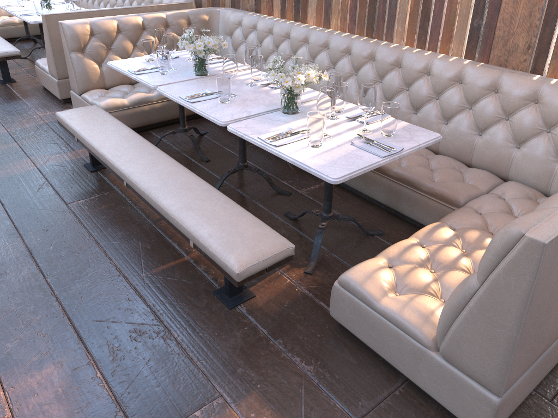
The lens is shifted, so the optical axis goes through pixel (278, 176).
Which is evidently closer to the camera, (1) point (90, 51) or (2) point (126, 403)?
(2) point (126, 403)

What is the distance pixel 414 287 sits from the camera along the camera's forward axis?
1948mm

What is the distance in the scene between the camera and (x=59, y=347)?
2035 mm

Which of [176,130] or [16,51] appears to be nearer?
[176,130]

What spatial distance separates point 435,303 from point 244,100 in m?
1.61

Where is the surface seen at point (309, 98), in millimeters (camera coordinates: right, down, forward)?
(187, -476, 2927)

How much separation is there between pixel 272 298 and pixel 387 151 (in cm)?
89

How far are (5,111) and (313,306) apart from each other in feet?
12.5

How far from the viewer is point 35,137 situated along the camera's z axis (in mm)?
4033

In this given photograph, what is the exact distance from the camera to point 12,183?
331cm

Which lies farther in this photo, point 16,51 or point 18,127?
point 16,51

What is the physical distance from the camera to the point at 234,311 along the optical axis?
2.24m

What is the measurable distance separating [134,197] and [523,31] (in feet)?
8.56

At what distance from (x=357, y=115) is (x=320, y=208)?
71cm

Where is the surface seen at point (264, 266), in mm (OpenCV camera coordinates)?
(-62, 370, 1981)

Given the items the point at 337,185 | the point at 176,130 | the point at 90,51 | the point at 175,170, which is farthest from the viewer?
the point at 90,51

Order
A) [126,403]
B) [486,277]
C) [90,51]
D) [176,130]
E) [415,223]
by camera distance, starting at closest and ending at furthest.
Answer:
[486,277], [126,403], [415,223], [176,130], [90,51]

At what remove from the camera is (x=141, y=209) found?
304cm

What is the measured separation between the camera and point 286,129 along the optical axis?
245cm

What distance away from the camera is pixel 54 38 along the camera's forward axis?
4.51 metres

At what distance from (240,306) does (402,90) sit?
1925mm

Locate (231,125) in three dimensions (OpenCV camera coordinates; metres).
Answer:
(-0.25, -0.27, 2.50)

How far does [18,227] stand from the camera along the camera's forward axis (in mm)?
2830
